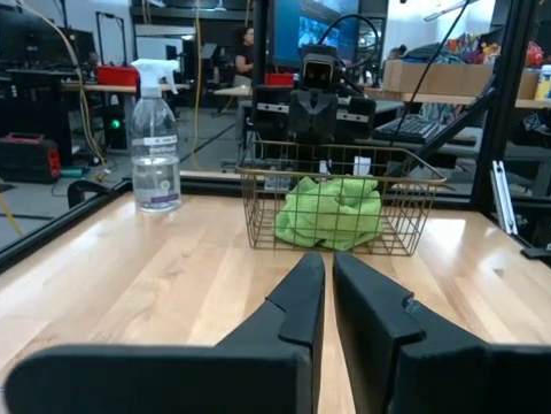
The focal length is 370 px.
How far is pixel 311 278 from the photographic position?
0.085 m

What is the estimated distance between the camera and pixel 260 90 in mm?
572

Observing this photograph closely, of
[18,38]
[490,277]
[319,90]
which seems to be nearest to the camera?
[490,277]

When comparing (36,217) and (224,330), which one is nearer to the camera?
(224,330)

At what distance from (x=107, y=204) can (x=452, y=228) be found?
0.641 metres

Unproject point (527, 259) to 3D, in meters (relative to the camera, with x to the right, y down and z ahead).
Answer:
(0.390, 0.081, 0.551)

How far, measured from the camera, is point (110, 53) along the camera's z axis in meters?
4.900

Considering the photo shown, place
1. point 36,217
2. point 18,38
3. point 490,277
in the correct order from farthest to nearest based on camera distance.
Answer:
point 18,38 → point 36,217 → point 490,277

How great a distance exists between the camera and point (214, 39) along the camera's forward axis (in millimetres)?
4892

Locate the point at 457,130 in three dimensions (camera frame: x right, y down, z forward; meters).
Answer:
(0.359, -0.150, 0.714)

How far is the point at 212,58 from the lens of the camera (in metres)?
4.743

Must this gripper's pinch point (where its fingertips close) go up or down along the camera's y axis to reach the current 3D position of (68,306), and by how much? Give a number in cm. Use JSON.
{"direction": "down", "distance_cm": 8.7}

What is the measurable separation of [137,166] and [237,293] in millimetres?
350

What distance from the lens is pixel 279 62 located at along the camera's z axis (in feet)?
3.943

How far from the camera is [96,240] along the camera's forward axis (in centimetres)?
56.5

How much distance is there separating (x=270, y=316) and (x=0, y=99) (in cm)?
472.8

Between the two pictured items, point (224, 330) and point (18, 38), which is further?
point (18, 38)

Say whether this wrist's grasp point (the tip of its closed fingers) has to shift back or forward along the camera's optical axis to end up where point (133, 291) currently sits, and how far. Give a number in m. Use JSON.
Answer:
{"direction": "forward", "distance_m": 0.331}

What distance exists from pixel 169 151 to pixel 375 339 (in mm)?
649

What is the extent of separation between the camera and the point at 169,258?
0.521 m

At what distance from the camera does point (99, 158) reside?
439.5 cm

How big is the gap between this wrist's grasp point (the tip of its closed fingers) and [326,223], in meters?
0.428

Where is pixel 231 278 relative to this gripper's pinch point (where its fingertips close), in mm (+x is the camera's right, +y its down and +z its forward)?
(-71, 71, 367)

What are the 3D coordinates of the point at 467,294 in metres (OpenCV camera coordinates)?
(0.240, 0.110, 0.450)

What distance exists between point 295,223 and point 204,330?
22.0 cm

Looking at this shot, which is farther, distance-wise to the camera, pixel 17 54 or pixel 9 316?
pixel 17 54

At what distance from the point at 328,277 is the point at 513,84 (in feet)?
1.757
